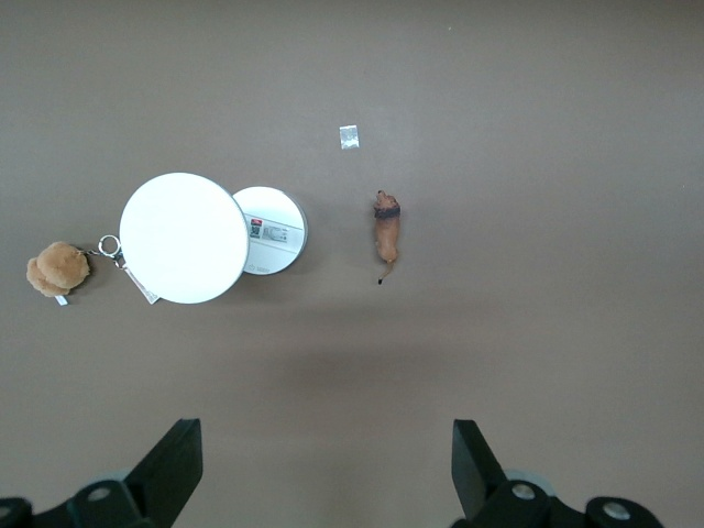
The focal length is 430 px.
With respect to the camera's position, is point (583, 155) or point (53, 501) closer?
point (583, 155)

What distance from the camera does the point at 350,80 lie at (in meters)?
0.570

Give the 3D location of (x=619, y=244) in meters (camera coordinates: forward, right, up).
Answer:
(0.599, 0.374, 0.034)

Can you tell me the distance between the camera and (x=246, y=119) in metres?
0.578

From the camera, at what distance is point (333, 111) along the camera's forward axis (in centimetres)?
57.6

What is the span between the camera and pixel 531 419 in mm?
638

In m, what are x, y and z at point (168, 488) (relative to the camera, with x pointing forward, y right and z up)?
(0.124, -0.055, -0.065)

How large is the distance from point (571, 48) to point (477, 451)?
61.1 centimetres

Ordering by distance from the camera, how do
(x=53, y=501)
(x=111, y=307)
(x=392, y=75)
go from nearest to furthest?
(x=392, y=75) < (x=111, y=307) < (x=53, y=501)

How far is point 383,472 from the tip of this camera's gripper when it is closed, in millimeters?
551

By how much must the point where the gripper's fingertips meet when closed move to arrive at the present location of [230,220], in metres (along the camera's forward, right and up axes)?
(0.209, -0.099, 0.105)

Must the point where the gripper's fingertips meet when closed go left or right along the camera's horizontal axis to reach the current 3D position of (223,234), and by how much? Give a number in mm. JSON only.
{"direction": "left", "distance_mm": 106}

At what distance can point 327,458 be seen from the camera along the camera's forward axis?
649 millimetres

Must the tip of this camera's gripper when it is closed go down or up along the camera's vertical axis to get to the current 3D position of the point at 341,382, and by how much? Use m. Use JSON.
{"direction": "down", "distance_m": 0.106}

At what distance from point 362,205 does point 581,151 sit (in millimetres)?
309

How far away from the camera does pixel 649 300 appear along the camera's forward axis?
0.611 metres

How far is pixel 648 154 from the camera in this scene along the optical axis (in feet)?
1.906

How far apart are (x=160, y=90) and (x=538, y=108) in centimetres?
51.3

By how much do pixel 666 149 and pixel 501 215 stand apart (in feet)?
0.789

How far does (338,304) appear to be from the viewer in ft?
2.017

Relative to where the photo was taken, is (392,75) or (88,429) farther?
(88,429)

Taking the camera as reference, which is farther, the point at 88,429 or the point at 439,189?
the point at 88,429

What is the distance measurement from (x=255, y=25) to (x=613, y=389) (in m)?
0.724

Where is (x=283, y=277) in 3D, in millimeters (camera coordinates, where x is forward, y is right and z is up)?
(610, -103, -13)

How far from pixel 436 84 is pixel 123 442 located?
69.7 cm

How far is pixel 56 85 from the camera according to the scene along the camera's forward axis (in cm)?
57.2

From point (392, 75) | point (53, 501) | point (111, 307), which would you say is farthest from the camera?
point (53, 501)
